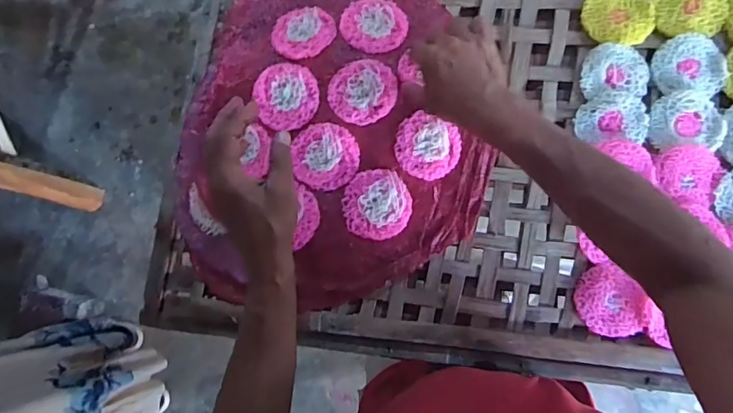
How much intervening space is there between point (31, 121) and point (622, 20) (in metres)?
1.93

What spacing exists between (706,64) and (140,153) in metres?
1.58

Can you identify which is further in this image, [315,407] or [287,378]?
[315,407]

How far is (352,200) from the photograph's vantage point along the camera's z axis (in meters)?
0.55

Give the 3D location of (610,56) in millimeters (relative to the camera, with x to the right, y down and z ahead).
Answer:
(283, -174, 548)

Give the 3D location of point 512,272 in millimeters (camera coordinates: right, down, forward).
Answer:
(167, 75, 546)

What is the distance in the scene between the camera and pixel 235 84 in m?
0.58

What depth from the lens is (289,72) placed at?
57.4cm

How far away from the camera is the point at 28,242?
1653 mm

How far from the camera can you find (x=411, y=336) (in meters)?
0.54

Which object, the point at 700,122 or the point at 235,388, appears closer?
the point at 235,388

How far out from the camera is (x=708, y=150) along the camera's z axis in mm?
522

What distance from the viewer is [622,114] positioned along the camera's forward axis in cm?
54.0

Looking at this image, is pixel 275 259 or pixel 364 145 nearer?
pixel 275 259

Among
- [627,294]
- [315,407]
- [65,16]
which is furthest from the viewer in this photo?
[65,16]

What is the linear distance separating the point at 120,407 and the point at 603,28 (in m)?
1.31

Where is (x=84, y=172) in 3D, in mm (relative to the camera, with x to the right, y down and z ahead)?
(-959, -117, 1650)

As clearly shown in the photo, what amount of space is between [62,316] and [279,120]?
129.4 centimetres

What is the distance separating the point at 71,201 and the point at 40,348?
475 mm

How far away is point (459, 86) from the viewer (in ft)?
1.52

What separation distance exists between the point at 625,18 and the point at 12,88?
1994 millimetres

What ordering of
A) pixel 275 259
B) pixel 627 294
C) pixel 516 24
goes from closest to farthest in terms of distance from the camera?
pixel 275 259, pixel 627 294, pixel 516 24

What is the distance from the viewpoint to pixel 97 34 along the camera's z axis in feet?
5.49
